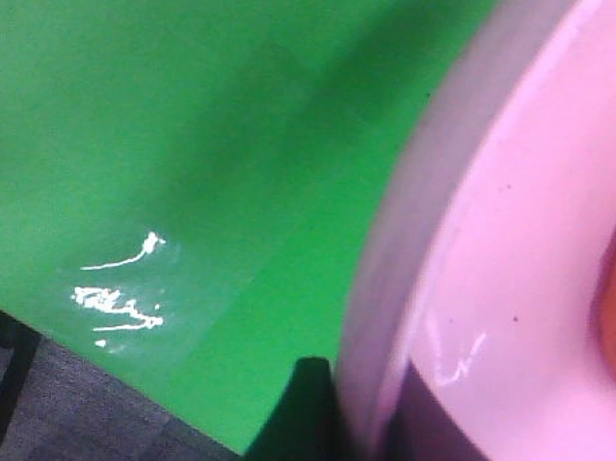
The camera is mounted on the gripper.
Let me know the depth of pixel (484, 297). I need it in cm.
12.5 centimeters.
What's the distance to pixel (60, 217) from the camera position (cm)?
22.2 centimeters.
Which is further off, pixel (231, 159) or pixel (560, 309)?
Pixel (231, 159).
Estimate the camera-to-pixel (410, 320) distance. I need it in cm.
8.5 centimeters.
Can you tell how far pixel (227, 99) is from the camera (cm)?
22.7 centimeters.
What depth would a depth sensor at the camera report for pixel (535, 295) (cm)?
13.4 centimeters.
